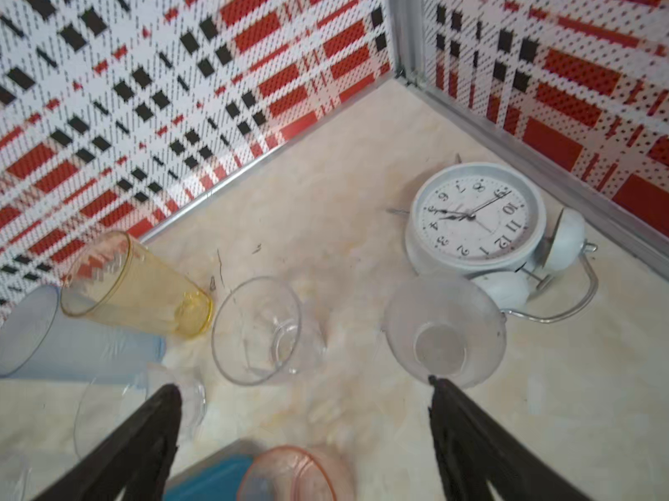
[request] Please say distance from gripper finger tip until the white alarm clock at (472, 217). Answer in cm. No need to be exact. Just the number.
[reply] 23
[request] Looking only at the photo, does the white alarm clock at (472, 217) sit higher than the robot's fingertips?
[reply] yes
